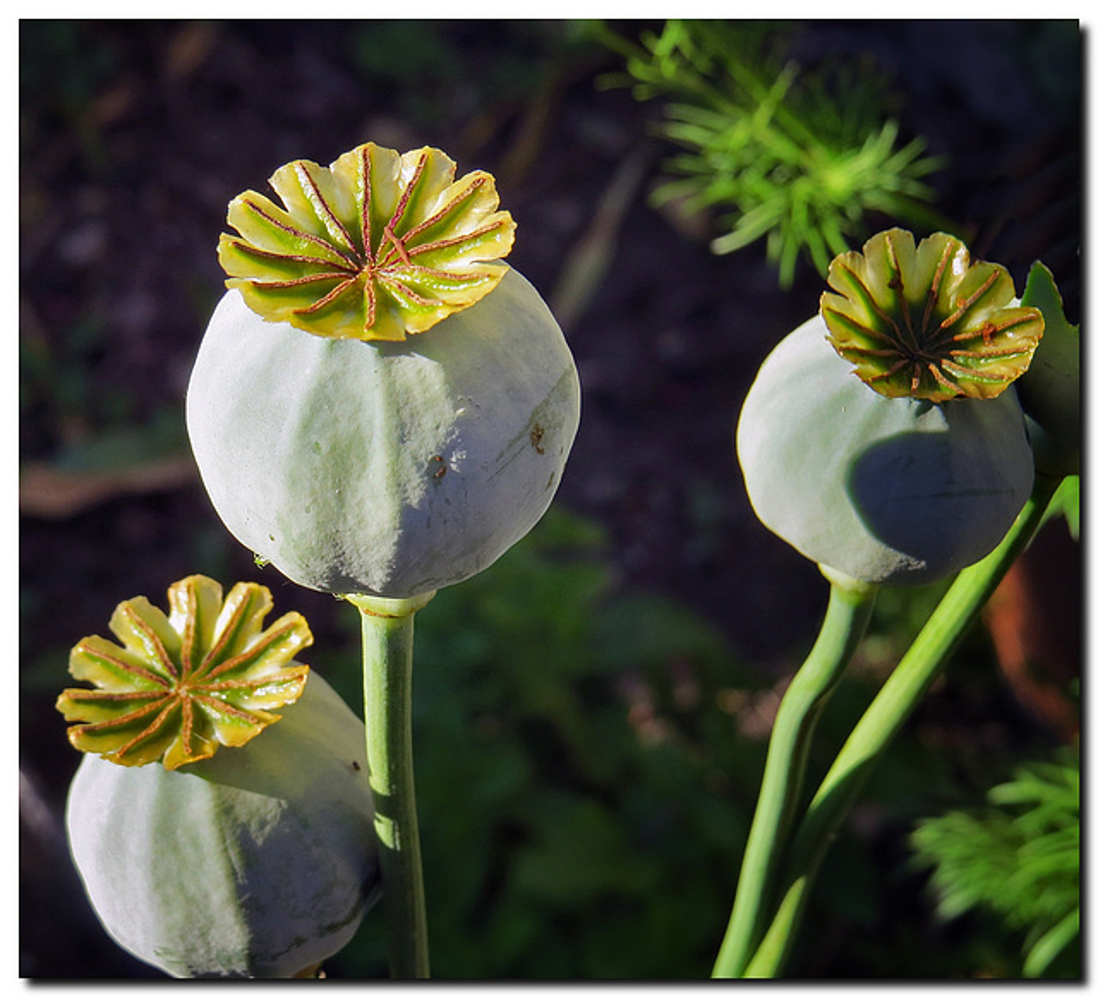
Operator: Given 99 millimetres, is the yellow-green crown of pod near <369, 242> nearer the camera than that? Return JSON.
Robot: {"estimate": false}
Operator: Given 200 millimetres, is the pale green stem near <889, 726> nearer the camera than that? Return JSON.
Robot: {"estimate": false}
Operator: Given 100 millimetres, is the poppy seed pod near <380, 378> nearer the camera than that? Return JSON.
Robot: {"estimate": false}
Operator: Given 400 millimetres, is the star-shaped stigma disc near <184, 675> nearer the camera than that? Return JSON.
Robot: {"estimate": true}
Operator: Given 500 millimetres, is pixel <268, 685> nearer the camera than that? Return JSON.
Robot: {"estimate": true}
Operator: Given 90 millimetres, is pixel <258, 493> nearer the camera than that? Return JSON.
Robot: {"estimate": false}
